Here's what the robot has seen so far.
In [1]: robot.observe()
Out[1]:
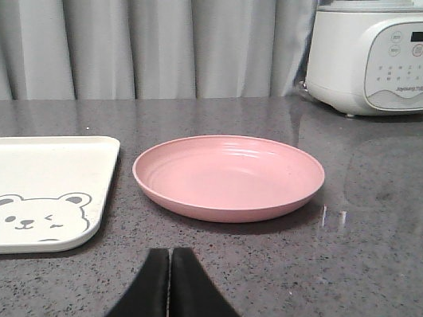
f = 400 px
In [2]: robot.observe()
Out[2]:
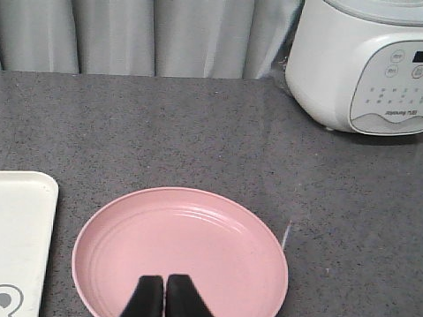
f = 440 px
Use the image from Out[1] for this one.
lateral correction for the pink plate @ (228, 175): right: 0.068 m
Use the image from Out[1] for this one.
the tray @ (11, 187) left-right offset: left: 0.171 m
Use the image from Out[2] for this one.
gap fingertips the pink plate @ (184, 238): 0.332 m
